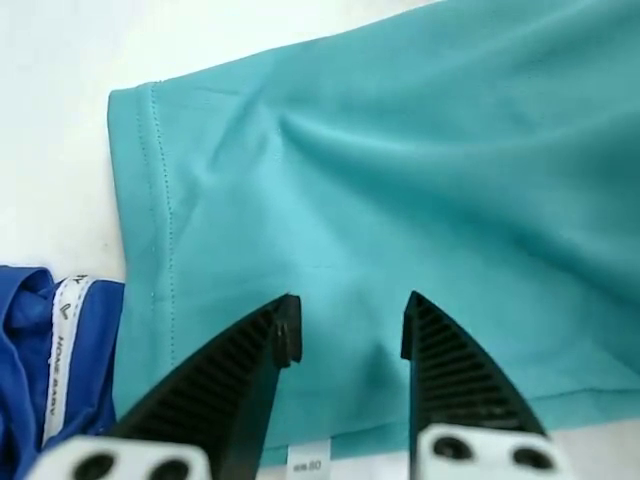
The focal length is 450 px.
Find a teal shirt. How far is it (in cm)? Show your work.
Pixel: (400, 161)
Endpoints: (372, 24), (382, 453)
Size in the image = √((382 - 372)² + (453 - 24)²) = 429 px
Physical size ≈ 16.1 cm
Distance = focal length × physical size / size in the image = 450 × 16.1 / 429 = 16.9 cm
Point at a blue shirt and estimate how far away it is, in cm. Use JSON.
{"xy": [50, 361], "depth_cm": 16.8}
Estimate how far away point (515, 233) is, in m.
0.152
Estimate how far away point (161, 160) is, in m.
0.186
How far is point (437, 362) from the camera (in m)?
0.099
